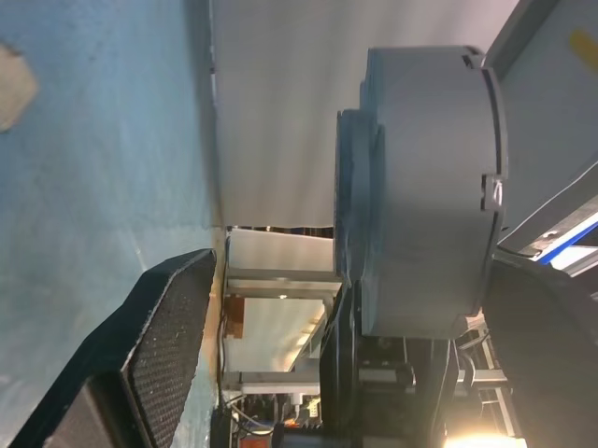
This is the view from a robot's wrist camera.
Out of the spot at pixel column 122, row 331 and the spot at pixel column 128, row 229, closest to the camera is the spot at pixel column 122, row 331.
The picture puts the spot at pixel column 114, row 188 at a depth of 207 millimetres.
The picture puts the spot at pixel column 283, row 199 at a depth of 834 millimetres.
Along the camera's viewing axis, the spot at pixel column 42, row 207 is 129 millimetres out.
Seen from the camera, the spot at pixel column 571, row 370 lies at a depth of 66 millimetres.
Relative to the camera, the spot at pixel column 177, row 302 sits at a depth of 78 millimetres.
